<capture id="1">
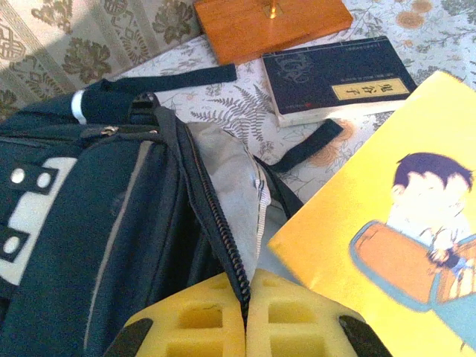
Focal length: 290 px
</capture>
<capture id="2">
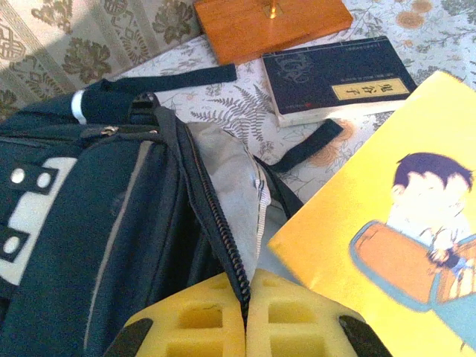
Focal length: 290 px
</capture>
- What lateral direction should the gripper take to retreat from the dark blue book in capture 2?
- left
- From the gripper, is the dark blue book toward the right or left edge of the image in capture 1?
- right
